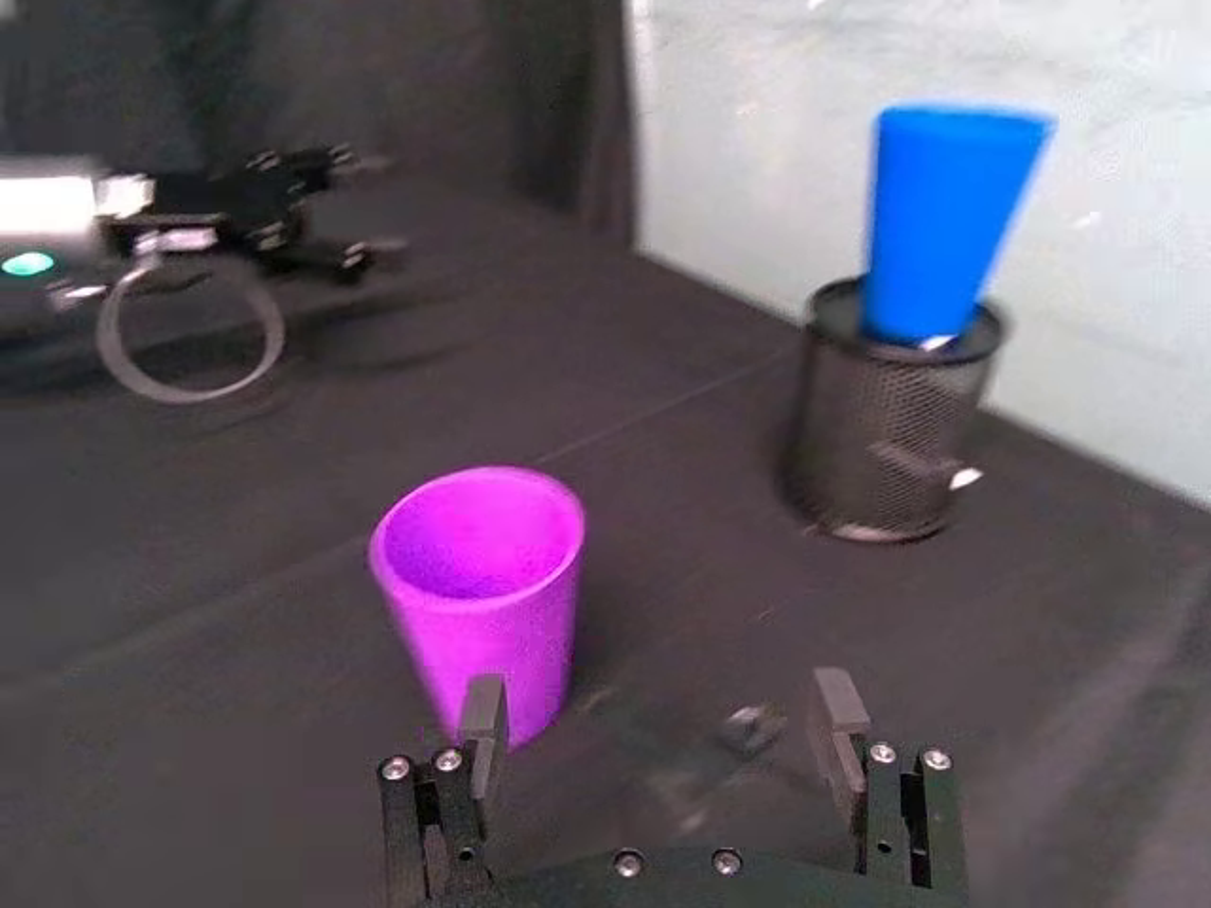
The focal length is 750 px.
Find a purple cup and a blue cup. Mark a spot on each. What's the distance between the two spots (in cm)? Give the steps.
Purple cup: at (477, 549), depth: about 26.3 cm
Blue cup: at (952, 165), depth: about 26.1 cm
Difference across the image: about 21.5 cm
Depth difference = 26.3 - 26.1 = 0.2 cm
Total distance = sqrt(difference across the image^2 + depth difference^2) = sqrt(21.5^2 + 0.2^2) = 21.5 cm
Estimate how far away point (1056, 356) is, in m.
0.653
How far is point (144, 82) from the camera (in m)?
0.689
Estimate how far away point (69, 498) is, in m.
0.373
